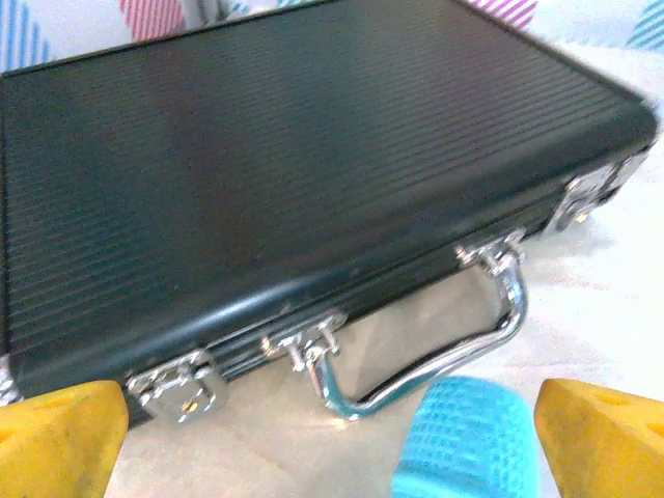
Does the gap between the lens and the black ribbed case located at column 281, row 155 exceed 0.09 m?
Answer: yes
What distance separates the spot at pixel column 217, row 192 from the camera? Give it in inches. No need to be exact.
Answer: 6 in
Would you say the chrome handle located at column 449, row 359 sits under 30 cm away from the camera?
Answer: yes
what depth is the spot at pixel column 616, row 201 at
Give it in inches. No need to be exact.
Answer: 9 in
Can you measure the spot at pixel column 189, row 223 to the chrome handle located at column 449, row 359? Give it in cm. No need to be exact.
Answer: 12 cm
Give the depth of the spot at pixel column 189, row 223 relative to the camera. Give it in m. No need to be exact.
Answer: 0.15 m
